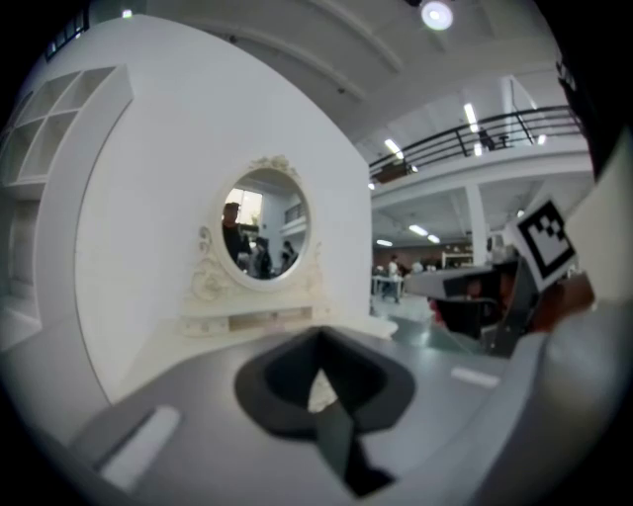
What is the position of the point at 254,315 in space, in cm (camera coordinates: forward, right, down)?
(60.6, -27.5, 27.2)

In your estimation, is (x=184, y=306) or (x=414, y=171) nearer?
(x=184, y=306)

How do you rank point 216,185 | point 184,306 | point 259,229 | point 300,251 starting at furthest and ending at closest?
point 300,251 > point 259,229 > point 216,185 > point 184,306

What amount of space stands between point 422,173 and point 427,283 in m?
3.044

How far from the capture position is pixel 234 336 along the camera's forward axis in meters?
0.461

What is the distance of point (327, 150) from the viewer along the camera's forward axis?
0.918 m

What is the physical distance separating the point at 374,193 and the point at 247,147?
3002 mm

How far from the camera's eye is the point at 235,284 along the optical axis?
0.581m

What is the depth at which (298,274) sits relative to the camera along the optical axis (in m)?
0.751

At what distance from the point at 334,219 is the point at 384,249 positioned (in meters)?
5.340

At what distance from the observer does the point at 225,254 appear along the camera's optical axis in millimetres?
553

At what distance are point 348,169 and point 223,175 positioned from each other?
890mm

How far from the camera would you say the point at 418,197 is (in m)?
2.331

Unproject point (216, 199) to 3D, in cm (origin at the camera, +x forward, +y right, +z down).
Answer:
(52.8, -41.5, -22.8)

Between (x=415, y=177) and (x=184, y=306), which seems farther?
(x=415, y=177)

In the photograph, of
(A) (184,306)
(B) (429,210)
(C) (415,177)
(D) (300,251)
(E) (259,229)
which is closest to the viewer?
(A) (184,306)

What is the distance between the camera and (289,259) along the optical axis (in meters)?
0.763

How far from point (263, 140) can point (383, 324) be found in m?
1.089

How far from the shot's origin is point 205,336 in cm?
40.7

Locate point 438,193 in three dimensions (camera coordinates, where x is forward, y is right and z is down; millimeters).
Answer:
(2031, 2078, -1048)

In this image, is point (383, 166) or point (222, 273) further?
point (383, 166)

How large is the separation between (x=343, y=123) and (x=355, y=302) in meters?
4.440

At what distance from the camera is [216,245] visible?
0.533m
